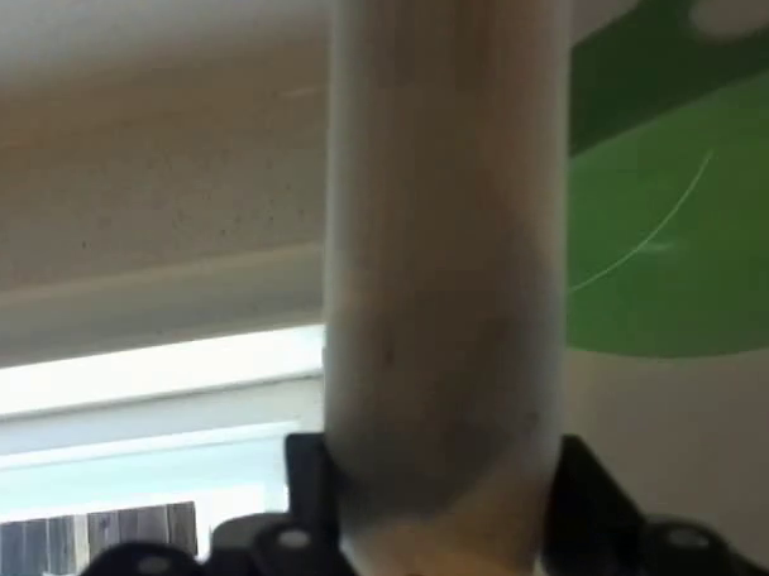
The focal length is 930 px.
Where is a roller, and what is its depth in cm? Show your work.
Location: (448, 206)
Endpoints: (324, 309), (563, 314)
Span in pixels = √((563 − 324)² + (314 − 309)²) = 239 px
Real span ≈ 3.7 cm
Depth = focal length × real span / span in pixels = 930 × 3.7 / 239 = 14.4 cm
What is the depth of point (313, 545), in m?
0.124
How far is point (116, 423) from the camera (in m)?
0.649
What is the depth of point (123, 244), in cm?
60.0
